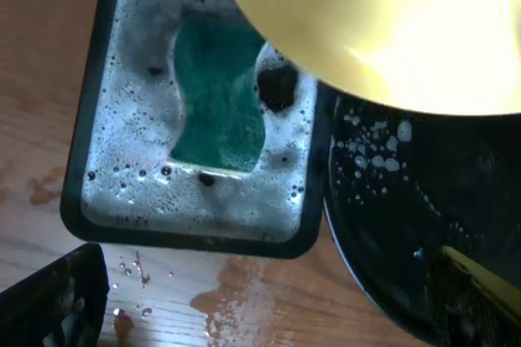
How far is the sudsy rectangular black sponge tray seen at (94, 125) from the end effector fingertips?
Roughly 250 millimetres.
